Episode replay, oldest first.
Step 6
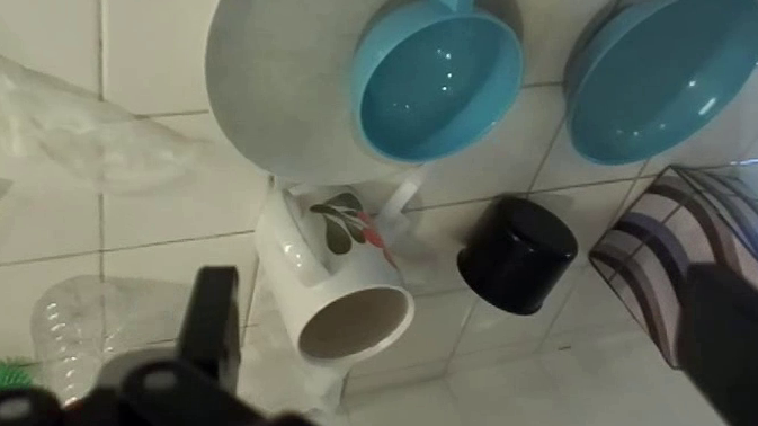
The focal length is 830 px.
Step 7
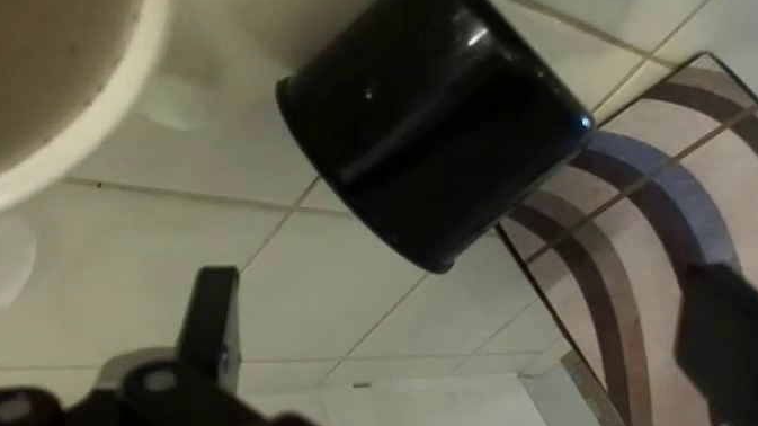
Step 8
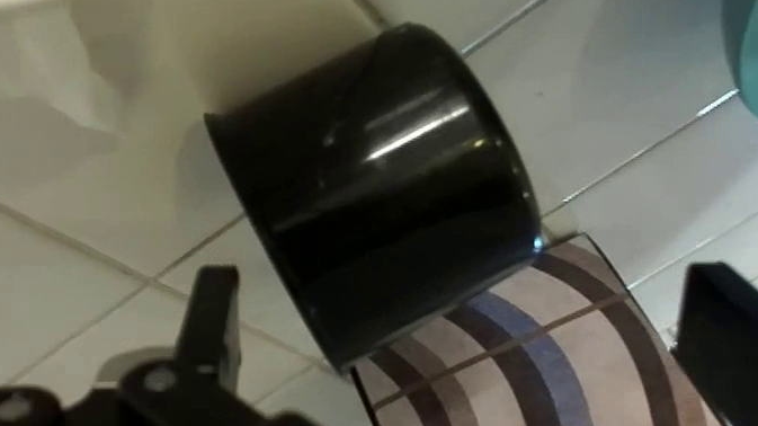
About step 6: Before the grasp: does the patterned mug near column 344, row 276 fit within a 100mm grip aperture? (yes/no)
Yes.
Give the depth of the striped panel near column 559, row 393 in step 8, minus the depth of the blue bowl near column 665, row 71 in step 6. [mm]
-268mm.
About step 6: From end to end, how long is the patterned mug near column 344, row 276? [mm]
~126mm.
